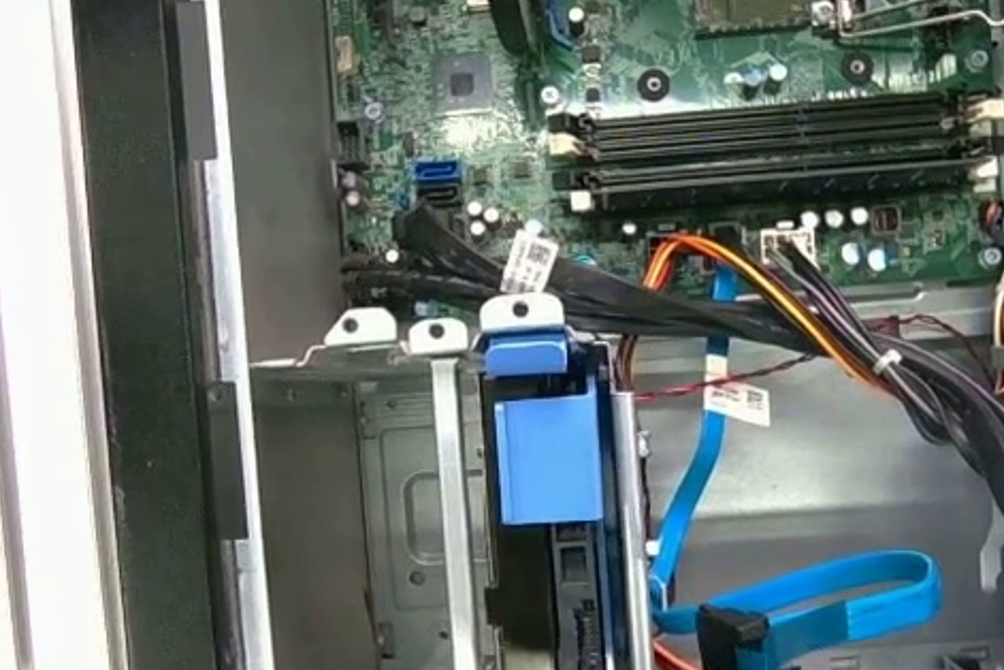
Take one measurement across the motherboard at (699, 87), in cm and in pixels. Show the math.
Physical size ≈ 24.5 cm
Endpoints: (335, 87), (994, 87)
Size in pixels = 994 − 335 = 659 px
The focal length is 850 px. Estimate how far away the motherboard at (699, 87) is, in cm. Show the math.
Distance = focal length × physical size / size in pixels = 850 × 24.5 / 659 = 31.6 cm
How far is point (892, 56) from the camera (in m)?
0.311
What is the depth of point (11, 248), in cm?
34.7
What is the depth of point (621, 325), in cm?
26.1
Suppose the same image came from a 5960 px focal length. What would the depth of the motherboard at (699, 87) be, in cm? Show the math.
Distance = focal length × physical size / size in pixels = 5960 × 24.5 / 659 = 221.6 cm
